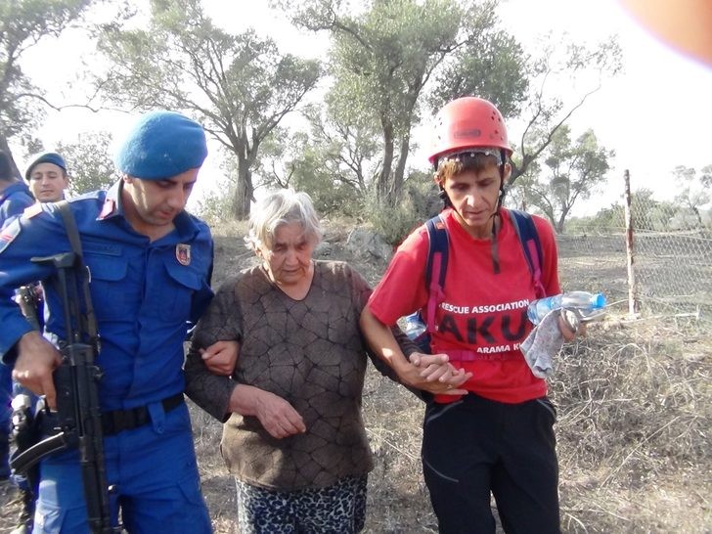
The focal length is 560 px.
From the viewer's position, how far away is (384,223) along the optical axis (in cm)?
1102

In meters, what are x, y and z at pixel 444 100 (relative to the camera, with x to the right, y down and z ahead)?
(2.40, -4.53, 15.34)

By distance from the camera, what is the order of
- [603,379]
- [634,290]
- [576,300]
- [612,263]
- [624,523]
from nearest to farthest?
[576,300], [624,523], [603,379], [634,290], [612,263]

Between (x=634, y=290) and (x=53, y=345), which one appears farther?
(x=634, y=290)

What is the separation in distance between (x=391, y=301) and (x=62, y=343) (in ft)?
3.47

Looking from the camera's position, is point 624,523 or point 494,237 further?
point 624,523

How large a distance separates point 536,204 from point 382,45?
27.0 meters

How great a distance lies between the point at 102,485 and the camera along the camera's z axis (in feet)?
5.57

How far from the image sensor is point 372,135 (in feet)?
64.5

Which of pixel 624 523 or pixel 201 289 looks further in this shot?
pixel 624 523

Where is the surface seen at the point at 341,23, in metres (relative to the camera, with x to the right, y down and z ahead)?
(-0.37, -6.37, 14.81)

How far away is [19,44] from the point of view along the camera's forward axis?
13516 millimetres

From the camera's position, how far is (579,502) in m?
3.25

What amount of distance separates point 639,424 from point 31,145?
15013 mm

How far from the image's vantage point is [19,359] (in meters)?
1.69

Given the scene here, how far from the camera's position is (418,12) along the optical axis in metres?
14.2

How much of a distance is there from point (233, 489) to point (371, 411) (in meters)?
1.26

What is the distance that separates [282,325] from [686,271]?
7266mm

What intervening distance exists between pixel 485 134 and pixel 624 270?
10433mm

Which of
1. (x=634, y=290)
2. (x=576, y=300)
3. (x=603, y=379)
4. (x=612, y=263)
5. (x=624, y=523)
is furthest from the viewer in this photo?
(x=612, y=263)

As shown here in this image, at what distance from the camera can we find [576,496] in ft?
10.9

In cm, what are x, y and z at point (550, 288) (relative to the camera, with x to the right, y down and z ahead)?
(70, 8, 203)

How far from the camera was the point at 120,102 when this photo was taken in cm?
1742
